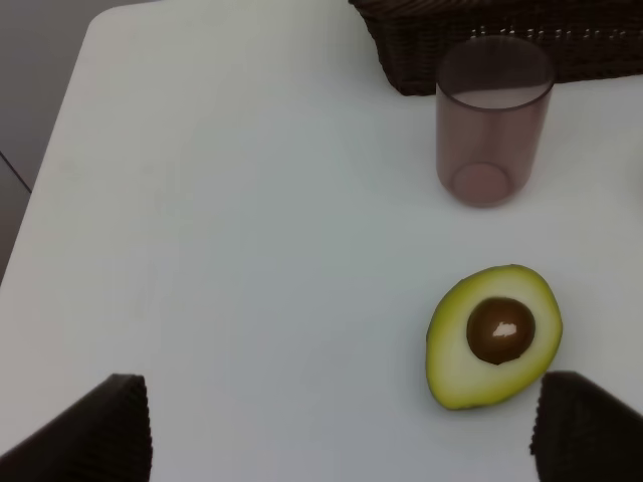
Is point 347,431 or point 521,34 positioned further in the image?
point 521,34

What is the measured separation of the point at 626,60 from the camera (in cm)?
46.6

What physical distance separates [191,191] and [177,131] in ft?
0.23

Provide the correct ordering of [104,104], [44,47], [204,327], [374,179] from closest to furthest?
1. [204,327]
2. [374,179]
3. [104,104]
4. [44,47]

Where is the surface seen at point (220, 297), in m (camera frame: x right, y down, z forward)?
(-0.068, 0.041, 0.415)

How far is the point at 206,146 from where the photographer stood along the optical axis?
1.632ft

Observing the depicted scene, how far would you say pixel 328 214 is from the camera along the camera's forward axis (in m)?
0.44

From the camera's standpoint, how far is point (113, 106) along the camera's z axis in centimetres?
53.8

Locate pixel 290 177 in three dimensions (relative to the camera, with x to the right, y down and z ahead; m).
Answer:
(-0.023, -0.047, 0.468)

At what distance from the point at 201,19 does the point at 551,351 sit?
0.45m

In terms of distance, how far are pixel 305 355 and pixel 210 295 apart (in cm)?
8.2

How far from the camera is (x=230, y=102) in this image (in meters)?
0.52

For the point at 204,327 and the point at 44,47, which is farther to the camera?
the point at 44,47

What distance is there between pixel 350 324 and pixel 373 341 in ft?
0.06

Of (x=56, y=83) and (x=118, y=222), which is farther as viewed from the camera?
(x=56, y=83)

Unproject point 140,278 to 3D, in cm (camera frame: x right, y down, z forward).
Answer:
(-12.7, 2.9, 43.2)

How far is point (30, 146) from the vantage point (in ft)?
2.62

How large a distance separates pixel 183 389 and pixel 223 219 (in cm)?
13.0

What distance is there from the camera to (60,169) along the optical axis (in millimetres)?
502

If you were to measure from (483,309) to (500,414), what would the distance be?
0.210 feet

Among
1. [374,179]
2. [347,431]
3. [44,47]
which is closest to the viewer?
[347,431]

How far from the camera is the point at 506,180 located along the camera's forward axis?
0.40 m

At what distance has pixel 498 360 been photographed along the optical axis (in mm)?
325
